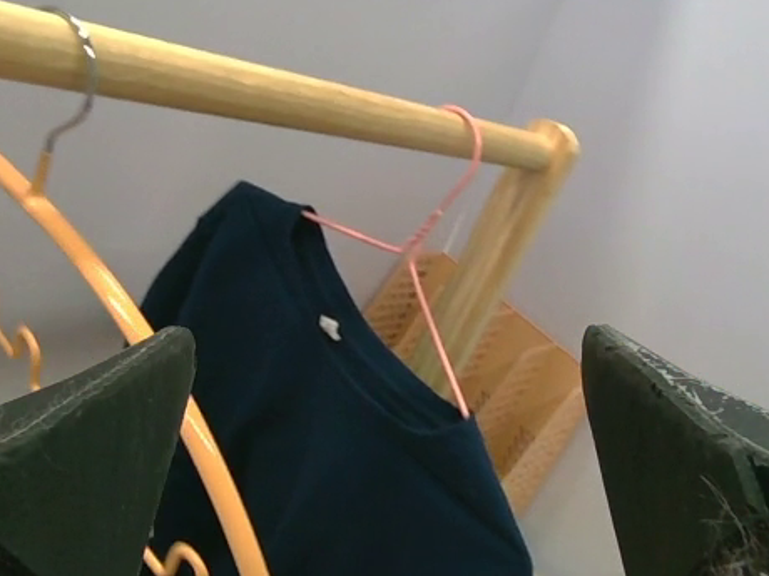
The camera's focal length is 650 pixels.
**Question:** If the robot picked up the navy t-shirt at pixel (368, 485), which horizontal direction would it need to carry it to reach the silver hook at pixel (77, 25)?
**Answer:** left

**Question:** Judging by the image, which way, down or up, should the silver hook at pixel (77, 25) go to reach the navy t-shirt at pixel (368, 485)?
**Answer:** down

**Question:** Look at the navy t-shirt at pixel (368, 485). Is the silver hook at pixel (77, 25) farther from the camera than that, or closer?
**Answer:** closer

